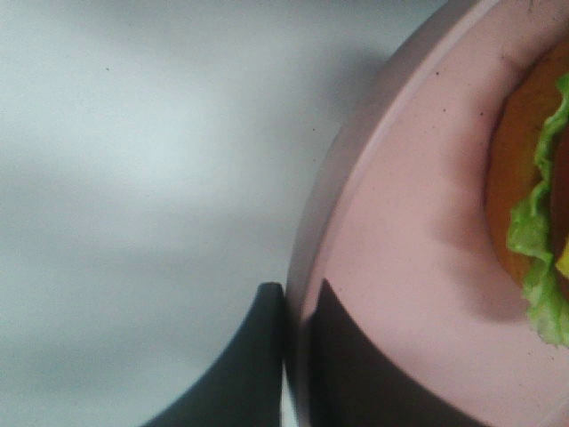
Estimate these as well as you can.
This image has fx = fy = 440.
Q1. How far from the surface at column 48, row 355 is the surface at column 28, row 321? Roughly is fine.
A1. 19 mm

Q2. At what distance from the camera does the surface at column 504, row 323 appear? Roughly is fine.
A2. 151 mm

Q3. What depth would a depth sensor at the camera report for the surface at column 433, row 235? Roughly is fine.
A3. 137 mm

